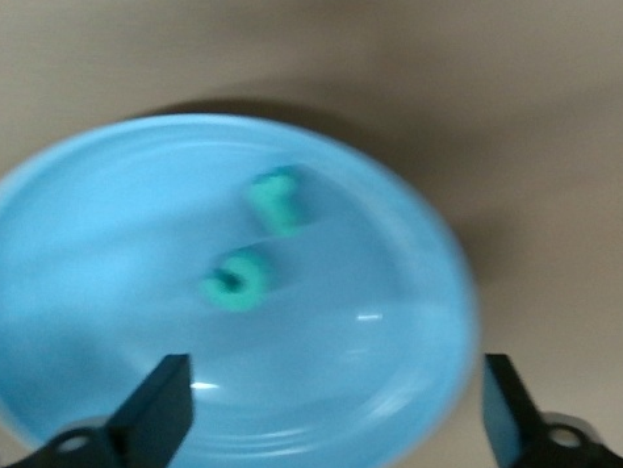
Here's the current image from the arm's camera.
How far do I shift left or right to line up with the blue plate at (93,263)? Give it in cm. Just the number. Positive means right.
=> -10.2
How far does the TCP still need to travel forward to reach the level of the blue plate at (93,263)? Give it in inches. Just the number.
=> 1.7
